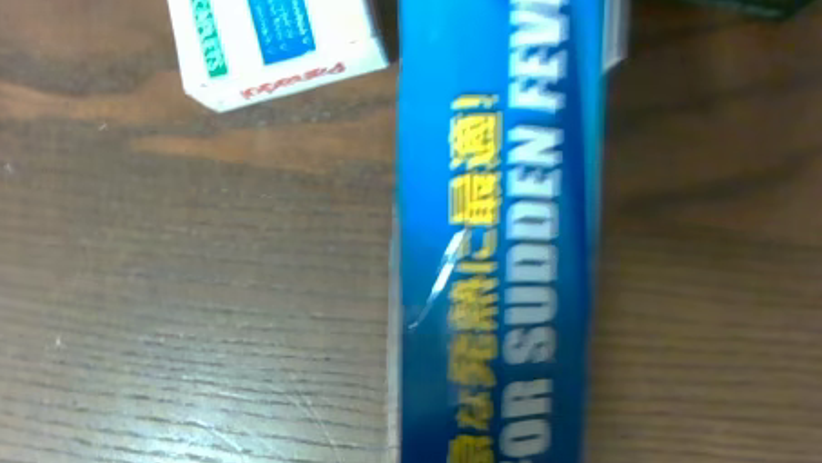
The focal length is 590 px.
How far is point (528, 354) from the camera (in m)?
0.075
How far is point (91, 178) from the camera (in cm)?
17.8
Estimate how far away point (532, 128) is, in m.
0.075
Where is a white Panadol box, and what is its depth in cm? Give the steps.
Position in the image: (273, 40)
Opposite edges: (178, 48), (381, 48)
Size in pixels = 381 - 178 = 203 px
Real size: about 5.1 cm
Depth = focal length * real size / size in pixels = 590 * 5.1 / 203 = 14.8 cm
